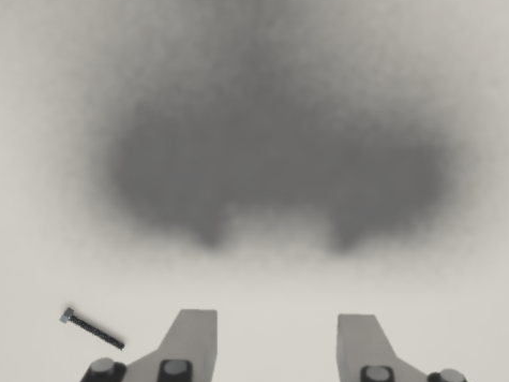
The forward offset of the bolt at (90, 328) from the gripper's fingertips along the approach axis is 39 mm.
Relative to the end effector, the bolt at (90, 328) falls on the left.
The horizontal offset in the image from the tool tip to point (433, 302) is 54 mm right.
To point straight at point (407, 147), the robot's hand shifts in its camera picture up.
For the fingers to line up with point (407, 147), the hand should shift 42 mm right.
